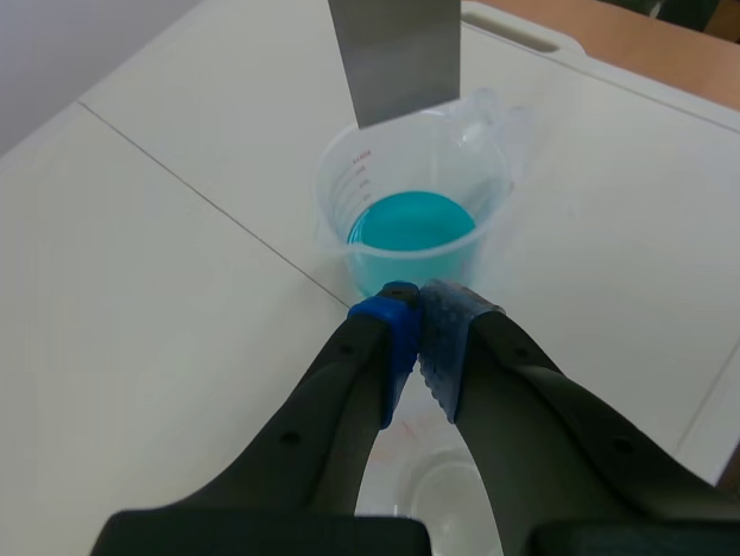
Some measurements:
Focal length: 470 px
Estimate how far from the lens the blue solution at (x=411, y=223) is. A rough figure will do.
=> 29 centimetres
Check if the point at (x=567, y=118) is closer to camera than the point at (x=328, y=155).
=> no
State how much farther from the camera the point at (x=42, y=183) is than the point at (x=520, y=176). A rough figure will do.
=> 7 centimetres
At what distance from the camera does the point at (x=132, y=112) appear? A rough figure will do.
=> 40 centimetres
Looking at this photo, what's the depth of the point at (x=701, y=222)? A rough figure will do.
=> 28 centimetres
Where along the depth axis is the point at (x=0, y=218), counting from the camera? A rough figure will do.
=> 37 centimetres
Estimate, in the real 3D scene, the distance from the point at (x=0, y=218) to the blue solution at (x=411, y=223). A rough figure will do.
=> 32 centimetres
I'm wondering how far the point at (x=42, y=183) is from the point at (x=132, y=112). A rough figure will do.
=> 9 centimetres
